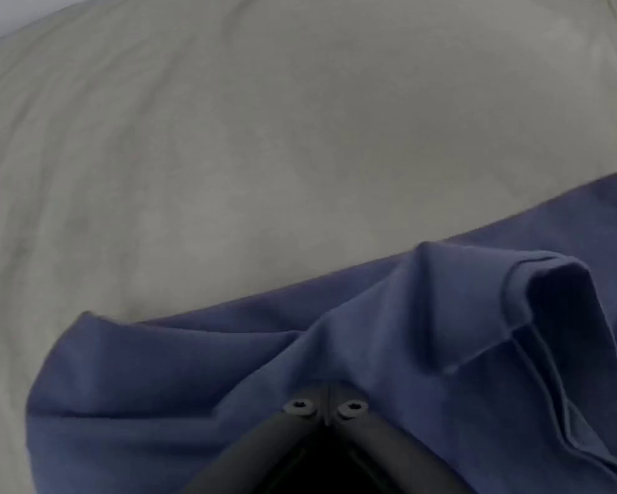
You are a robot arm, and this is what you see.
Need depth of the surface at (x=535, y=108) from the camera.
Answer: Roughly 216 mm.
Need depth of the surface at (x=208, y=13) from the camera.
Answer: Roughly 347 mm.
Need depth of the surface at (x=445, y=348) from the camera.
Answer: Roughly 112 mm.
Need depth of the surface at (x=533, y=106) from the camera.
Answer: Roughly 218 mm.
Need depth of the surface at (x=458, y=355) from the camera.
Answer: Roughly 110 mm.
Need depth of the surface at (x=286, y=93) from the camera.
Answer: Roughly 231 mm.
